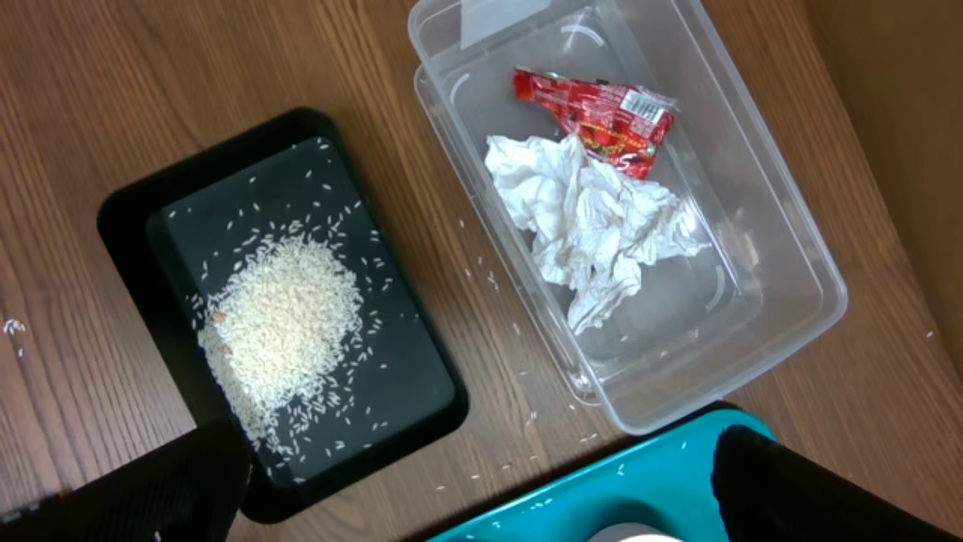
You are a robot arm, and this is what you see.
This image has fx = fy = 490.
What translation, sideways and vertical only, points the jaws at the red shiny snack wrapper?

11.0 centimeters right / 1.1 centimeters up

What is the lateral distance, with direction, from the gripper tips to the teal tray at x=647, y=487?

14.1 centimeters right

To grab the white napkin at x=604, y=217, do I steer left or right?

Right

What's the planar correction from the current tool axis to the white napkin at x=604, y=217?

9.3 centimeters right / 5.6 centimeters down

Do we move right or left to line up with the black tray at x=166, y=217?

Left

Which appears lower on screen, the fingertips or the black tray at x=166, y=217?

The fingertips

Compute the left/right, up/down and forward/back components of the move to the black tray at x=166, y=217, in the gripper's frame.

25.5 centimeters left / 6.0 centimeters down / 29.8 centimeters forward

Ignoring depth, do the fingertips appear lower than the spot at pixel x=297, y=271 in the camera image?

Yes

